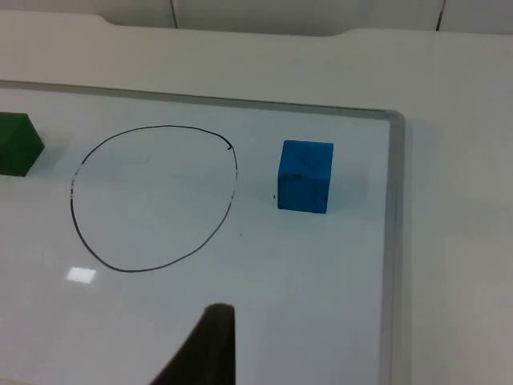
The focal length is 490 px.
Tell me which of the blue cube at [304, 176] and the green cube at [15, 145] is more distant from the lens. the green cube
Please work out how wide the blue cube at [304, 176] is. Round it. around 5 cm
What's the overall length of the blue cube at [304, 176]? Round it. around 7 cm
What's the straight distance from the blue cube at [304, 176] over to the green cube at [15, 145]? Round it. around 31 cm
